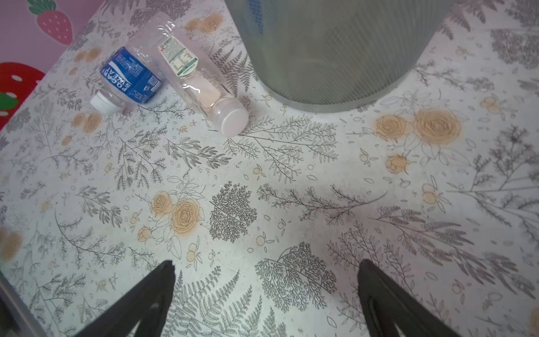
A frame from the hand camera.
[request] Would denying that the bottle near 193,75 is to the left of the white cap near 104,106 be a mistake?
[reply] no
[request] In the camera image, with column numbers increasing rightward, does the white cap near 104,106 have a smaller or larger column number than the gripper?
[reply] smaller
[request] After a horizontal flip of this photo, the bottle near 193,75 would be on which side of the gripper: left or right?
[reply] right
